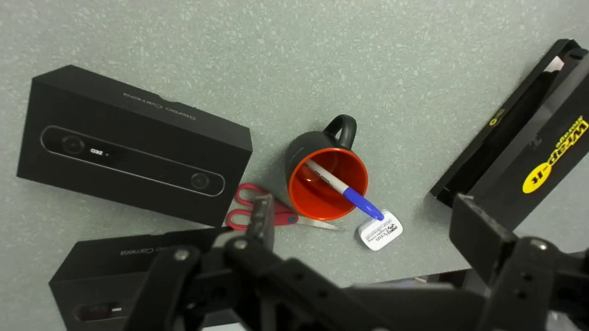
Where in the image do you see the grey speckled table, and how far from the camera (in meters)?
[206, 42], 0.365 meters

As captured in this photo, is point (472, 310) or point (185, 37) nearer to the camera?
point (472, 310)

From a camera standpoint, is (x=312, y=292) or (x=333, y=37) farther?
(x=333, y=37)

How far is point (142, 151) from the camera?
327 mm

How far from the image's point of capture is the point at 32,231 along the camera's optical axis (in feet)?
1.379

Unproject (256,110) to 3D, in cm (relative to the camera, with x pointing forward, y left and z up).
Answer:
(40.5, 4.7, 6.8)

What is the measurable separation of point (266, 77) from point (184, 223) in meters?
0.220

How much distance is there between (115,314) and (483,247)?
16.11 inches

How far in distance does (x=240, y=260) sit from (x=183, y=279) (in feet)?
0.059

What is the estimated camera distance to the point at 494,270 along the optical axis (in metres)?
0.127

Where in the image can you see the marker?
(342,187)

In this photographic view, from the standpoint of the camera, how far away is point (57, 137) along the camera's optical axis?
12.23 inches

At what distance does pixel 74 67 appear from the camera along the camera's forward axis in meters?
0.348

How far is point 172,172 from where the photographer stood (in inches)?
13.51

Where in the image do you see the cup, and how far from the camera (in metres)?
(295, 154), 0.383 metres

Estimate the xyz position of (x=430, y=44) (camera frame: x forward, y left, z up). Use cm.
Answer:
(40.4, -16.2, 14.7)

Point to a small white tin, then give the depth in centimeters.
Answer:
[381, 231], 49.1 centimeters

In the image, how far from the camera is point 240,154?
347mm

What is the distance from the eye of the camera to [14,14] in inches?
12.85

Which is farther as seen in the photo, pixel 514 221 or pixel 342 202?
pixel 514 221

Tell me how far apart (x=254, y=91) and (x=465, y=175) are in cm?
30.6
